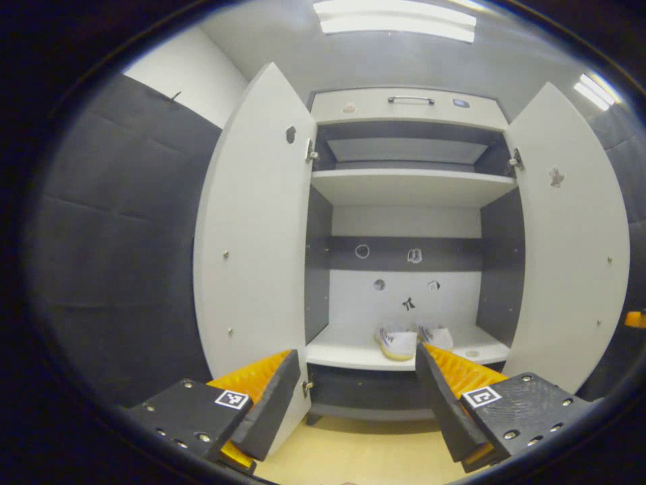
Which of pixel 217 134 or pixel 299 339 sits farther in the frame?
pixel 217 134

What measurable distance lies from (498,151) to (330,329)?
2.598 feet

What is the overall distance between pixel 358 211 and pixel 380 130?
31.7 centimetres

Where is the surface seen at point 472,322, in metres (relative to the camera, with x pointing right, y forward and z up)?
(0.487, 0.544, -0.311)

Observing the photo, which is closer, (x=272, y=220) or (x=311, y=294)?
(x=272, y=220)

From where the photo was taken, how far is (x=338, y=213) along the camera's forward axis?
2.381ft

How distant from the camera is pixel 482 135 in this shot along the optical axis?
37.7 centimetres

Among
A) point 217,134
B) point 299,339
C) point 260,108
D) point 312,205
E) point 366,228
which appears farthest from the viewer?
point 217,134

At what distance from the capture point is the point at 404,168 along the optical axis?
664mm

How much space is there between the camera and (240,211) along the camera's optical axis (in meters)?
0.255

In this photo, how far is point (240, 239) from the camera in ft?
0.846

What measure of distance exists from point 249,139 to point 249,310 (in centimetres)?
25.9

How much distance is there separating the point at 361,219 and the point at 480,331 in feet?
1.882

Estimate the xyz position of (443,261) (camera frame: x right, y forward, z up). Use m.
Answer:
(0.381, 0.602, -0.067)

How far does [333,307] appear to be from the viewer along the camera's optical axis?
0.703 m

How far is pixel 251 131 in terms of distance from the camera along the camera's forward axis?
0.248 meters

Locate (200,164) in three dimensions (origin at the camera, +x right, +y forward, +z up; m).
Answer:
(-0.694, 0.973, 0.475)

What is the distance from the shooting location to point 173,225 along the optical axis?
835 mm

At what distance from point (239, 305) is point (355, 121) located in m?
0.501

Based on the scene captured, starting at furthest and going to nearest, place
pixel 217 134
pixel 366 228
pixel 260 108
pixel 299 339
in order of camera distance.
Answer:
pixel 217 134 → pixel 366 228 → pixel 299 339 → pixel 260 108

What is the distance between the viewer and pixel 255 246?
0.947 ft

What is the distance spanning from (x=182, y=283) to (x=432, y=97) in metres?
1.240

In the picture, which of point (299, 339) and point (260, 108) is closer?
point (260, 108)
